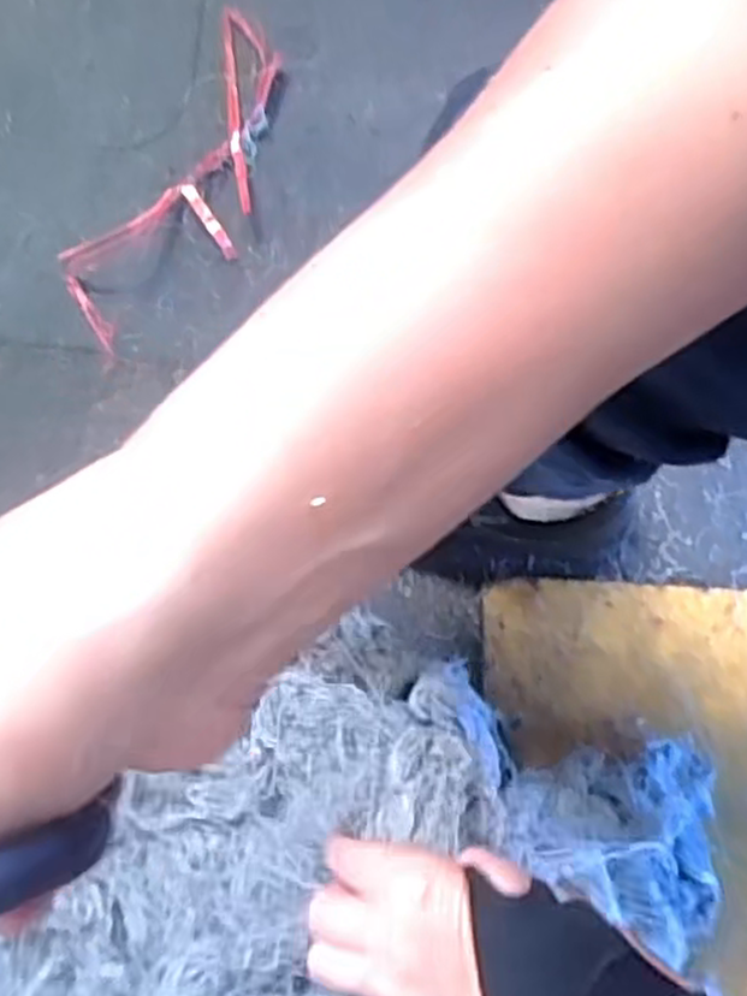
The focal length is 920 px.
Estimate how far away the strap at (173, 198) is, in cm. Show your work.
Edges: (279, 54), (91, 332)
Physical size ≈ 28.9 cm
Size in pixels = √((279 - 91)² + (332 - 54)²) = 336 px
Distance from the camera = focal length × physical size / size in pixels = 920 × 28.9 / 336 = 79.1 cm
